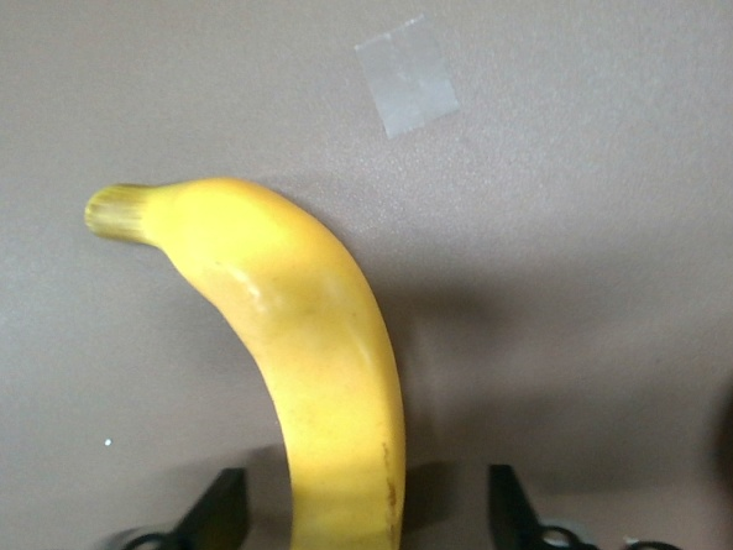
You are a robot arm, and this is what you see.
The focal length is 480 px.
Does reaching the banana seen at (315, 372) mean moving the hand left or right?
Left.
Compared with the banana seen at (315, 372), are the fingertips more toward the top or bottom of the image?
Bottom.
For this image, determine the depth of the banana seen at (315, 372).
About 125 millimetres.
